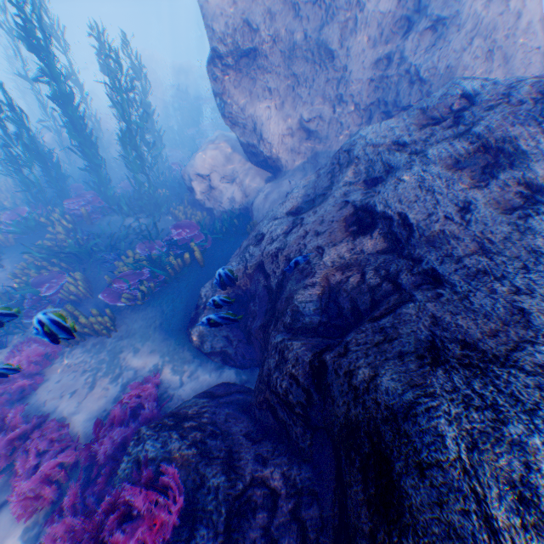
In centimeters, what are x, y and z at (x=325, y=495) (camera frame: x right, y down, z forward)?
(61, 254, 310)

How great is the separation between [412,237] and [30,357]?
28.9 feet

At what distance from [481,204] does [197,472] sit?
5.17 m

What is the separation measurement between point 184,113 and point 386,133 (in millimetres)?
22064

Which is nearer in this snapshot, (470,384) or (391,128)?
(470,384)

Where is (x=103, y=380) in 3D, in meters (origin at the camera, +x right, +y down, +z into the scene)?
(-3.64, 2.34, 5.88)

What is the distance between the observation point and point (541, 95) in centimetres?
402

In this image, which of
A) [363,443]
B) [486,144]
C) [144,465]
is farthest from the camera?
[486,144]

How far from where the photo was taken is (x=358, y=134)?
6.01 meters

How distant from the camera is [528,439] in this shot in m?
1.67

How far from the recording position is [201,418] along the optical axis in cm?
432

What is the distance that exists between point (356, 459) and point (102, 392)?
5.40 metres

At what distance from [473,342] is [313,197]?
15.8ft

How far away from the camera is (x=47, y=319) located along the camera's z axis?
11.8 ft

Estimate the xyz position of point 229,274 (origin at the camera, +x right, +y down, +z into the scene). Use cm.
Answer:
(-89, 4, 565)

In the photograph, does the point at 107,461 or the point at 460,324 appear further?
the point at 107,461

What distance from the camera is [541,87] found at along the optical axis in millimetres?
4125

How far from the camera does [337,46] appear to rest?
780 cm

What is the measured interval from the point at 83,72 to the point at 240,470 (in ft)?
367

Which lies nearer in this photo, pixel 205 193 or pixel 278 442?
pixel 278 442

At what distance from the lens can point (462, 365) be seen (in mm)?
2197

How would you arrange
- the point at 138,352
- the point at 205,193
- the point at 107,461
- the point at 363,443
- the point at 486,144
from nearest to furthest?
the point at 363,443 → the point at 486,144 → the point at 107,461 → the point at 138,352 → the point at 205,193

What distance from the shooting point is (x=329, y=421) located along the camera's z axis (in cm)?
304
